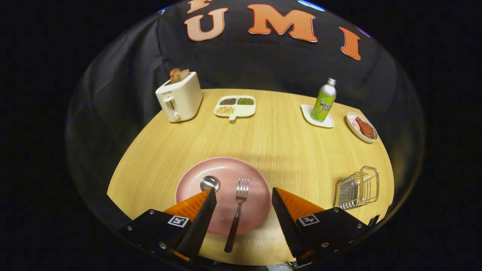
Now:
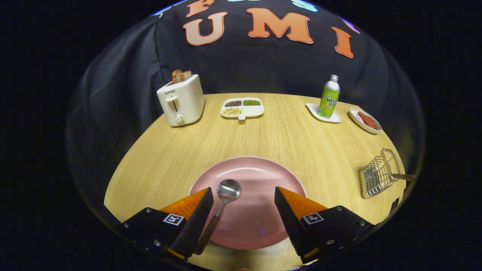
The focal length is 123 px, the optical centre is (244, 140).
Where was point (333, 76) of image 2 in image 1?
[330, 81]
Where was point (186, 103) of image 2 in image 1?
[182, 102]
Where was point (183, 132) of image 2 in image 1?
[179, 128]
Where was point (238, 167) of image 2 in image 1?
[220, 165]
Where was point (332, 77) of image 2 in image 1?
[329, 81]
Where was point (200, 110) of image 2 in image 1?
[196, 107]
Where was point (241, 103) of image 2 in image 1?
[236, 101]
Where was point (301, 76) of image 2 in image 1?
[301, 75]
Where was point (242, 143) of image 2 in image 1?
[228, 143]
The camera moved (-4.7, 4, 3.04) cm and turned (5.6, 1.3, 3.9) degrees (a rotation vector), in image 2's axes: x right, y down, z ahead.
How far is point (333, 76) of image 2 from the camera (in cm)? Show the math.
Same point in image 1: (330, 81)
Lens distortion: too large to triangulate
Depth by eye: about 29.1 cm
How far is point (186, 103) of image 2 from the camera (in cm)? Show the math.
Same point in image 1: (182, 102)
Lens distortion: too large to triangulate
Depth by eye: about 35.7 cm
